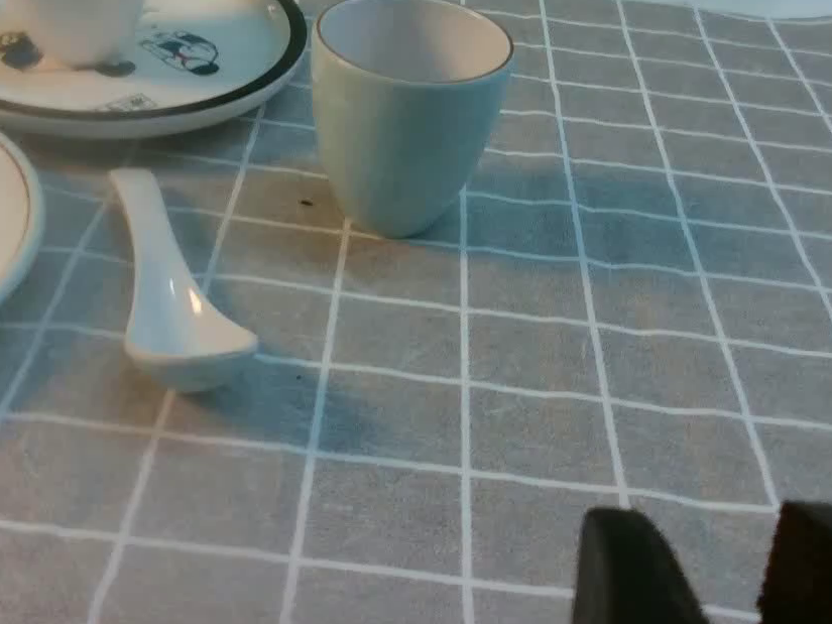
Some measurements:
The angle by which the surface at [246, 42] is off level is 17°.
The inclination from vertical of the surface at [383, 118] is 11°.
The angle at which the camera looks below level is 41°.
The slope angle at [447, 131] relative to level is 80°.
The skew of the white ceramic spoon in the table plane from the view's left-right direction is 62°.
